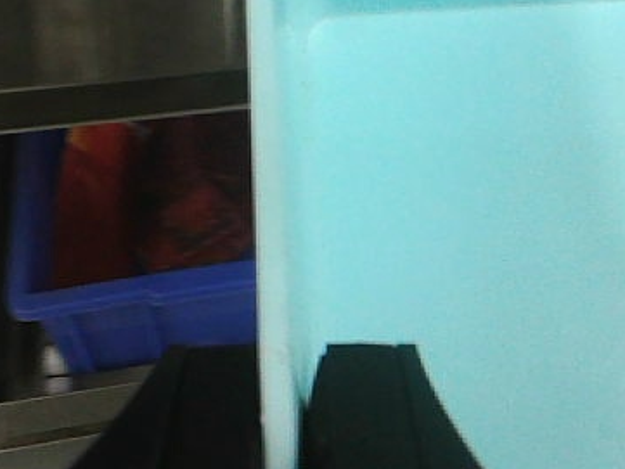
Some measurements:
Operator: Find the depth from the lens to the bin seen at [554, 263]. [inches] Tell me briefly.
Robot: Roughly 8.7 inches.
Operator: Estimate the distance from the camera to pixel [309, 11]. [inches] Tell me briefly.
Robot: The depth is 9.2 inches.
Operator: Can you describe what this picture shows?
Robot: A pale turquoise plastic surface with a raised rim fills the right side, while a dark blue bin holding reddish items sits on the left, with dark gripper fingers at the bottom.
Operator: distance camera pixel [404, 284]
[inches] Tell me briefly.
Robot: 8.7 inches or so.
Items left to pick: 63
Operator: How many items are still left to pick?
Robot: There are 63 items left to pick.
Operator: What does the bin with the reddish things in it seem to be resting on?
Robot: A greyish, metal-looking shelf or rack.
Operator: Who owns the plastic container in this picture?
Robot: Can't tell from the photo.
